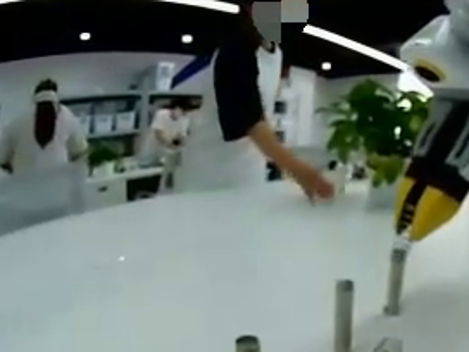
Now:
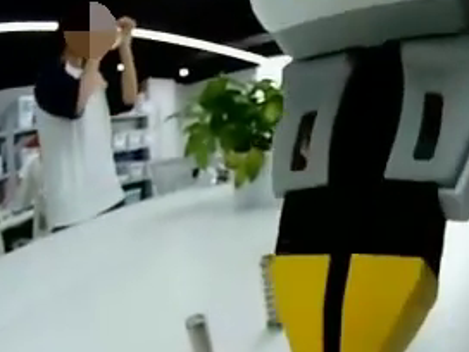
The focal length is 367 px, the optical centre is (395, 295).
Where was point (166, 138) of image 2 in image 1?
[303, 126]
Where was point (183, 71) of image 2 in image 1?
[326, 65]
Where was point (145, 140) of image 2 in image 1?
[282, 124]
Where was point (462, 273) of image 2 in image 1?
out of view
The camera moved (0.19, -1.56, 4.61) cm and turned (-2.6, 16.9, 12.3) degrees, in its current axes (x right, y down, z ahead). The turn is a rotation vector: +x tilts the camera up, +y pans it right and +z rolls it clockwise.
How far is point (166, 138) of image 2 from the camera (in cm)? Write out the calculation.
Match in image 1: (303, 126)
Lens distortion: too large to triangulate
Depth ≈ 440.2 cm
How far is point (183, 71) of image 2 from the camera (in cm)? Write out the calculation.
Match in image 1: (326, 65)
Lens distortion: too large to triangulate
Depth ≈ 438.9 cm
